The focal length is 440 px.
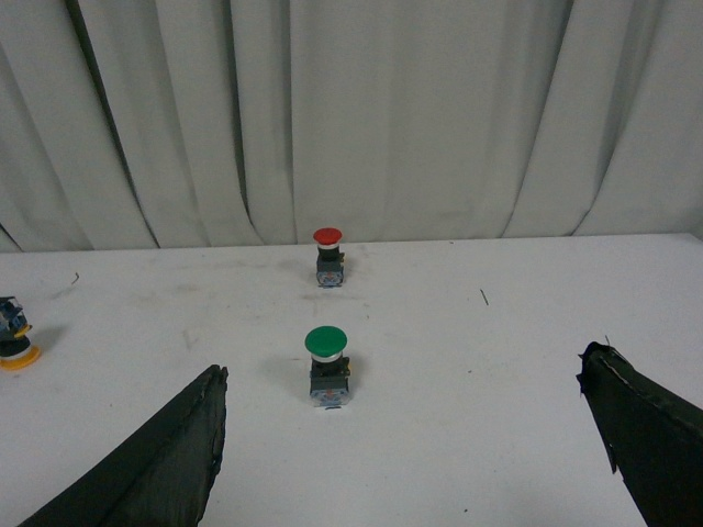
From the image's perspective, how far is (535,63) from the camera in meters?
0.547

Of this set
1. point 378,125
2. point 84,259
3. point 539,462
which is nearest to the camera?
point 539,462

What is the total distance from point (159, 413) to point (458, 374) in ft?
1.345

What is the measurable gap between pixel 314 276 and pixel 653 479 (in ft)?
1.837

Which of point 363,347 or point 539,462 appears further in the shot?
point 363,347

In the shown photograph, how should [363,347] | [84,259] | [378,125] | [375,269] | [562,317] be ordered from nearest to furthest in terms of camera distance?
[363,347] < [562,317] < [378,125] < [375,269] < [84,259]

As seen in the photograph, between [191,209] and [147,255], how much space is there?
0.369 ft

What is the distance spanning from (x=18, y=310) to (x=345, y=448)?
378mm

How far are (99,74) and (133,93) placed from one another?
4.9 cm

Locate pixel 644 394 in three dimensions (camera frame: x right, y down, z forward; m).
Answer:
(0.054, 0.023, 0.081)

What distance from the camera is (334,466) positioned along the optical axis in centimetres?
36.8

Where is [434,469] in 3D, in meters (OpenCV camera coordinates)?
(0.068, 0.167, 0.362)

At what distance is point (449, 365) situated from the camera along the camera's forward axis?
18.41 inches

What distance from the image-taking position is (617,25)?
518mm

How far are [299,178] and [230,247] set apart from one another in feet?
0.574

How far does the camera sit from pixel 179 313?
1.841 ft

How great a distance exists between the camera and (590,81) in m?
0.552

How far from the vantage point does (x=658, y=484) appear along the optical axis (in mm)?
79

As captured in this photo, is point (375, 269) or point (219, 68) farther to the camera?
point (375, 269)

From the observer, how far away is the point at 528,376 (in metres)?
0.449

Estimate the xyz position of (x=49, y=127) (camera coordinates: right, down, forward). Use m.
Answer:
(-0.406, -0.190, 0.581)

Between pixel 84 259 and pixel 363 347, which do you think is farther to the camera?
pixel 84 259

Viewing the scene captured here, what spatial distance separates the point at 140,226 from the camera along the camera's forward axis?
0.688 meters
